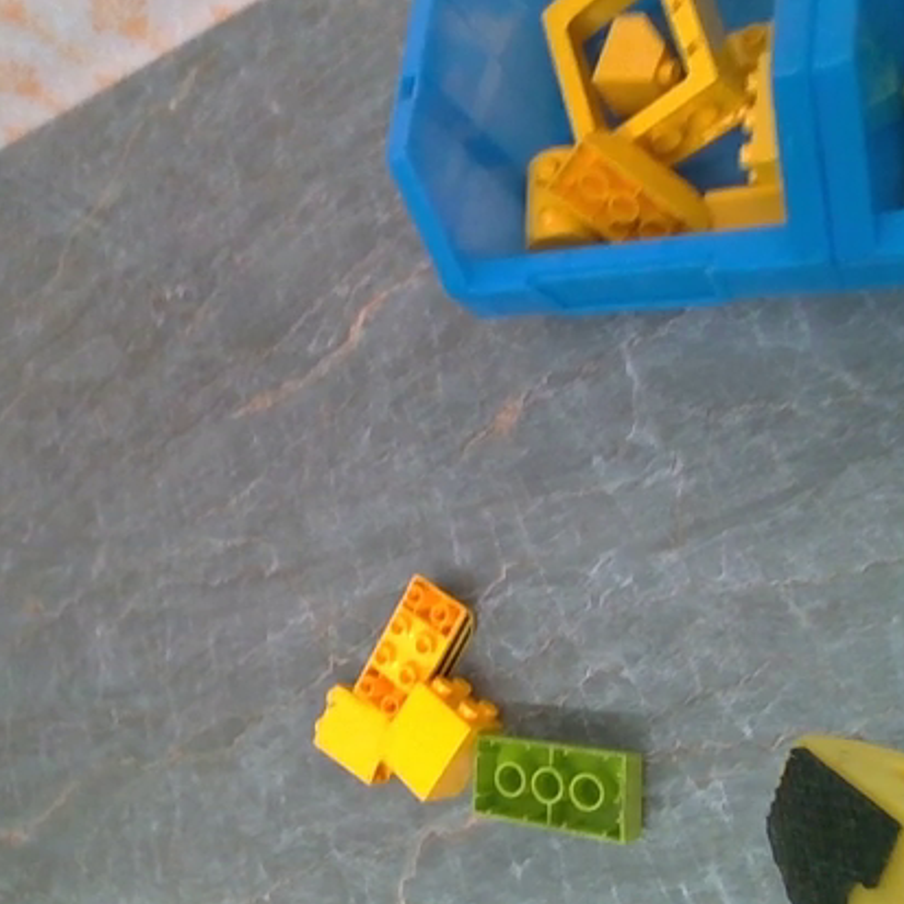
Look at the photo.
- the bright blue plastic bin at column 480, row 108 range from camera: 14.9in.
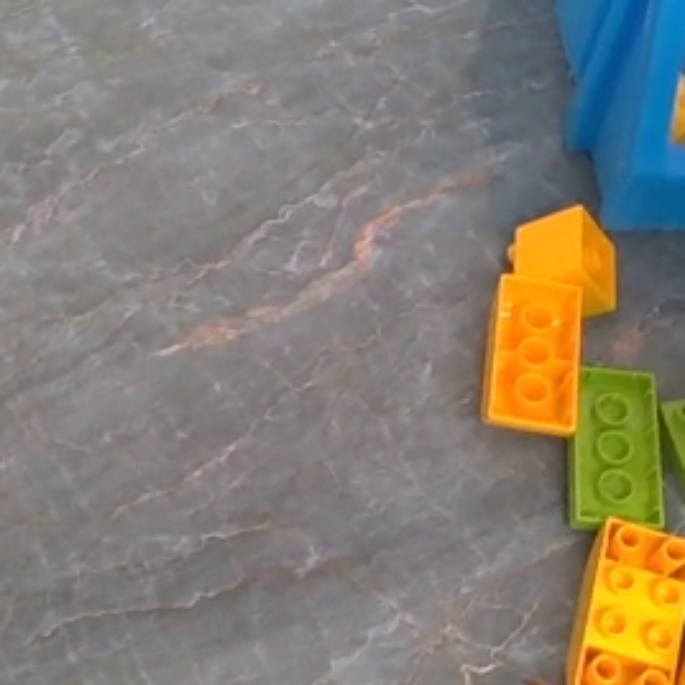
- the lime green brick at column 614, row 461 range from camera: 14.5in.
